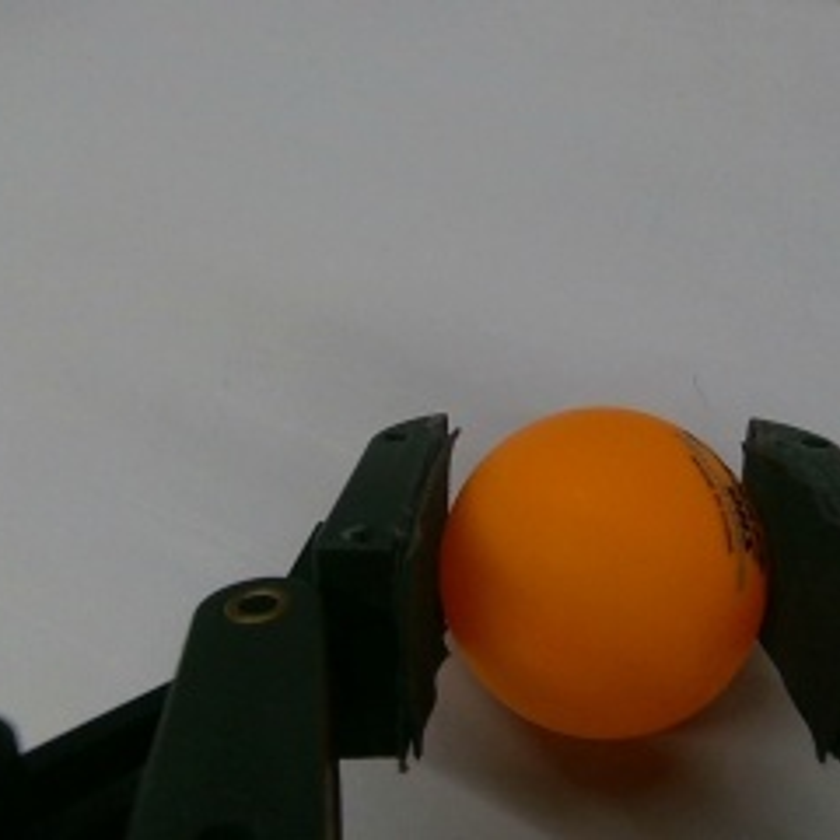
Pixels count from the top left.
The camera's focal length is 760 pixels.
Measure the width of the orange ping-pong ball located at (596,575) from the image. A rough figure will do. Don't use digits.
Three centimetres.

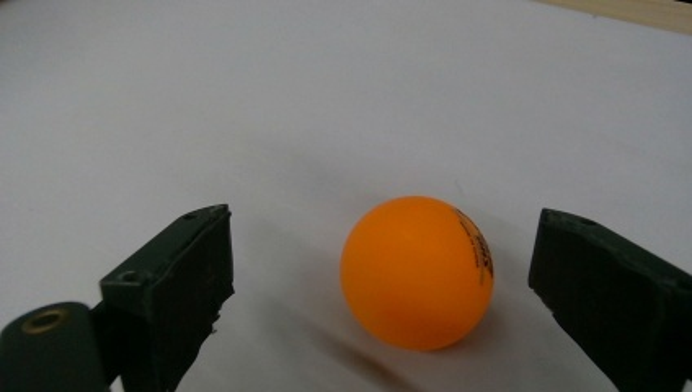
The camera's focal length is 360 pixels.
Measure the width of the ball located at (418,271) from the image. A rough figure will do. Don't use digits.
Four centimetres.

